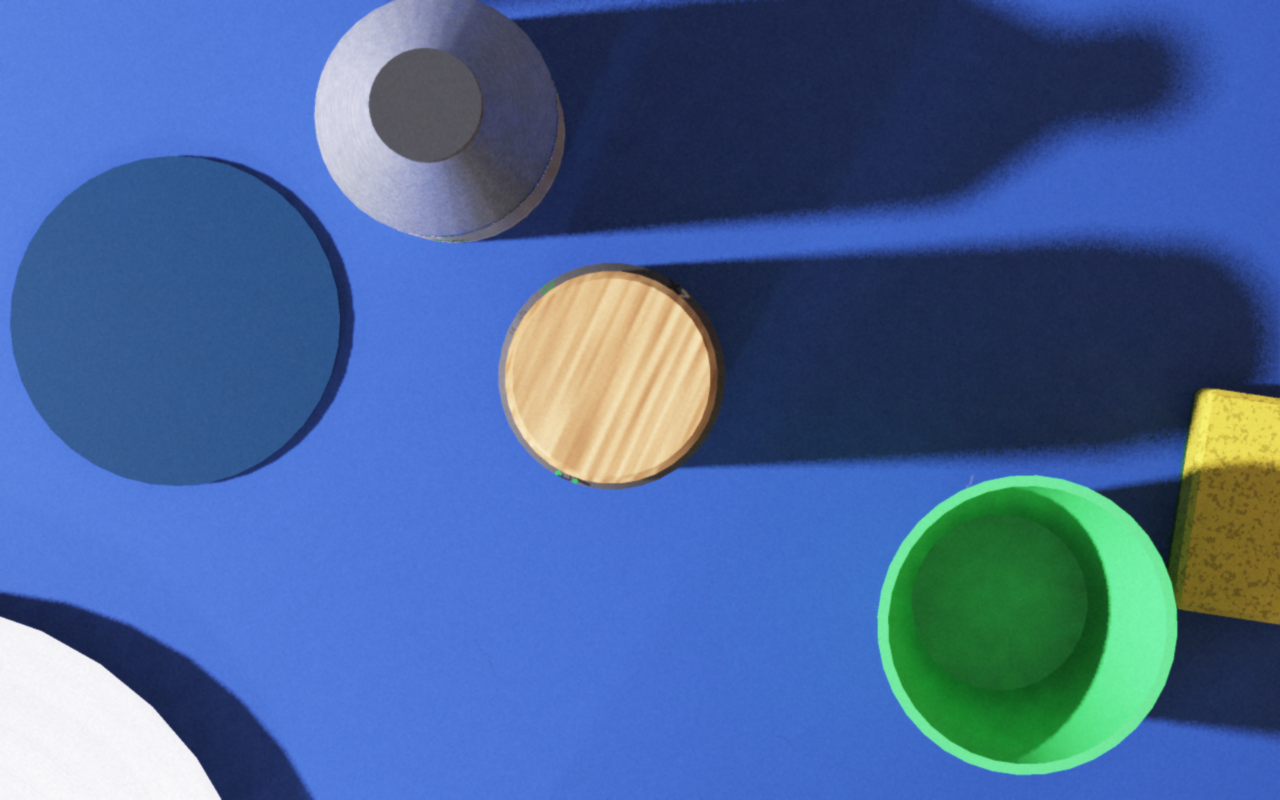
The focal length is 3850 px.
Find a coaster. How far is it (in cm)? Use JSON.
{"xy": [175, 320], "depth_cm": 119.7}
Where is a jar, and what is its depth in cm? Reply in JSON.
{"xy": [611, 376], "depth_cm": 105.4}
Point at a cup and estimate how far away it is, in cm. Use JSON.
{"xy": [1027, 625], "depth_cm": 119.9}
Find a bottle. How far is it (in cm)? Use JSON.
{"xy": [440, 119], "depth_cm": 102.1}
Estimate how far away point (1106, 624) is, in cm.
117.6
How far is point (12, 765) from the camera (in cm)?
119.8
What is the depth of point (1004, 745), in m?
1.134
